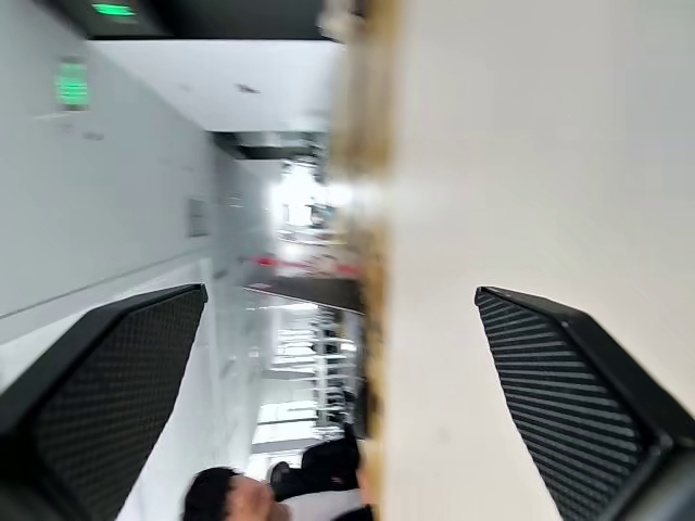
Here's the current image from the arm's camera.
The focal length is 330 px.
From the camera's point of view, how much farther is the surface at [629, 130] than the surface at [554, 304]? 3.8 centimetres.
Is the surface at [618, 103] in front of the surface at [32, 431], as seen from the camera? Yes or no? No.
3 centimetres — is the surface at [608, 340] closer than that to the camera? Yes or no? No.
